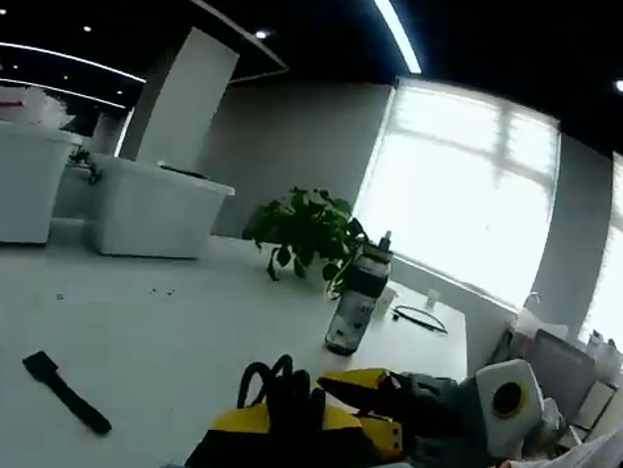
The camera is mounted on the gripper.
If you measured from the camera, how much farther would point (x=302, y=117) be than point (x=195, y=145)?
~0.43 m
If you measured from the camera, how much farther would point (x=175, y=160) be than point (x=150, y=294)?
~2.06 m
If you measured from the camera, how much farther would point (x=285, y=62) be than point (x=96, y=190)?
~2.46 m
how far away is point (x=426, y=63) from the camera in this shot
~2.22 m
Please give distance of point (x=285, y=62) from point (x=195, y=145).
~1.54 m
